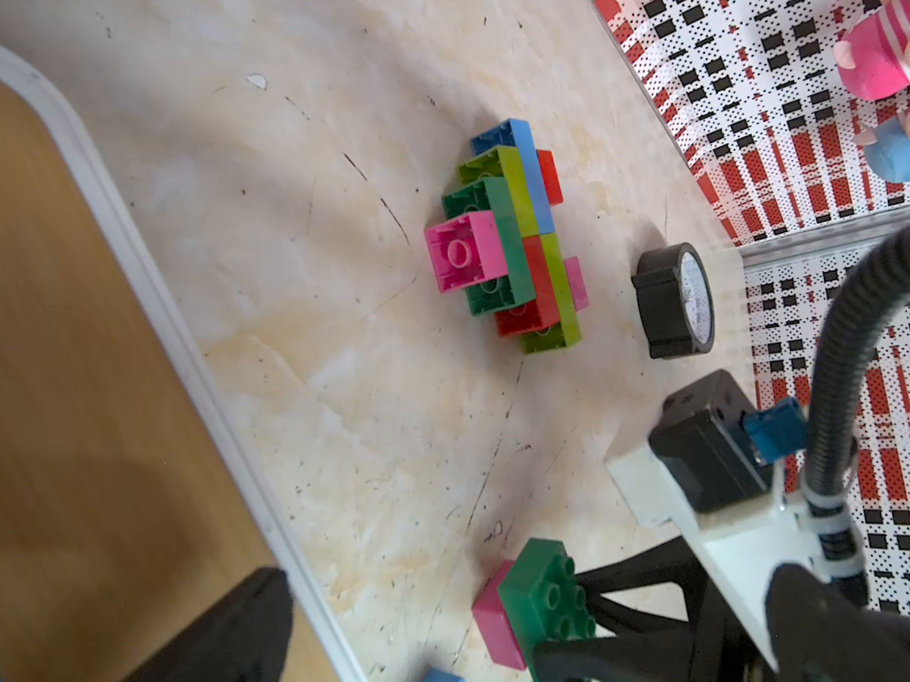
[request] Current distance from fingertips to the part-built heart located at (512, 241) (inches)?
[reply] 7.4 in.
